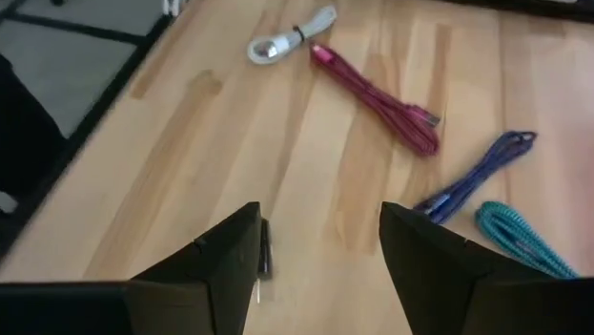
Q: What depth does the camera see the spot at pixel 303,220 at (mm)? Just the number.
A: 248
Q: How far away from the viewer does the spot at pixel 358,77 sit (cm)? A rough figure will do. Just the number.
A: 31
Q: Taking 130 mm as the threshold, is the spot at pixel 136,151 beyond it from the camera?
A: Yes
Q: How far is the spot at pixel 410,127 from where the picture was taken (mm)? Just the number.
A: 282
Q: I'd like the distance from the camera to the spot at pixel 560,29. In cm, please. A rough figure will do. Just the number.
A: 35
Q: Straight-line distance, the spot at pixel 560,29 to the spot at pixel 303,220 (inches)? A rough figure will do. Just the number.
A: 15
